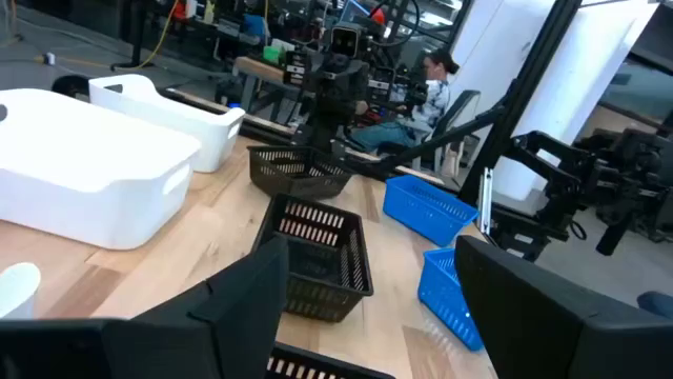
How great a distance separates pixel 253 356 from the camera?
0.077 metres

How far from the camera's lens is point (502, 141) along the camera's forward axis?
755mm

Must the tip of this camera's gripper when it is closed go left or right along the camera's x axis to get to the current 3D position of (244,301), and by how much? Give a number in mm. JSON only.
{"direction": "left", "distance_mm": 30}

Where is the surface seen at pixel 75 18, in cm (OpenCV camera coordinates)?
(-322.6, -212.5, 410.6)

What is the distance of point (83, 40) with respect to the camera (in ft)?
13.111

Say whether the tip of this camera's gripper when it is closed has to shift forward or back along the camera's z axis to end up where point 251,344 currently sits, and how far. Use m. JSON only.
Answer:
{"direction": "back", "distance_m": 0.034}

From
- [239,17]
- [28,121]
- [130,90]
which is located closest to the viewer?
[28,121]

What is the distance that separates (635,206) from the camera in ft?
2.220

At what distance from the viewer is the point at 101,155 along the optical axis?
1.311ft

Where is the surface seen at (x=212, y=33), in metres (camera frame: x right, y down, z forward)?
(-1.462, -1.840, 3.898)

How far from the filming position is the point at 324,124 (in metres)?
0.716

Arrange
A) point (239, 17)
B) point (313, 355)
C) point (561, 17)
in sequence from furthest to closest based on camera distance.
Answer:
point (239, 17) > point (561, 17) > point (313, 355)

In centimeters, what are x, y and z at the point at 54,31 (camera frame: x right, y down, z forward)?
(-335.0, -189.7, 395.3)

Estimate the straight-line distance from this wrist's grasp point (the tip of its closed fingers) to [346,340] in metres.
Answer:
0.229

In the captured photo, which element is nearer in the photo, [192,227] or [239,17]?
[192,227]

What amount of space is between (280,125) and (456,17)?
4.049 m

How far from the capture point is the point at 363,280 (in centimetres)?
32.9

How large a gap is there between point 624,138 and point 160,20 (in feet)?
15.162

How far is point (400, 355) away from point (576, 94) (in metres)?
4.525

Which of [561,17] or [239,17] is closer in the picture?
[561,17]

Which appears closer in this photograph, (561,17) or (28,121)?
(28,121)

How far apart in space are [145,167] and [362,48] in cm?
40.2

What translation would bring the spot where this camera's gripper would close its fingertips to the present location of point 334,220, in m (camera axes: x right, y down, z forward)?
(-0.016, 0.016, 0.328)

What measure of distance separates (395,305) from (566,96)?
441.0 centimetres

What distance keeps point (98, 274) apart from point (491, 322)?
309 millimetres

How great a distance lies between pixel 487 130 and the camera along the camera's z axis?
843 mm

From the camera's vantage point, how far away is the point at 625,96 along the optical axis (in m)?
4.476
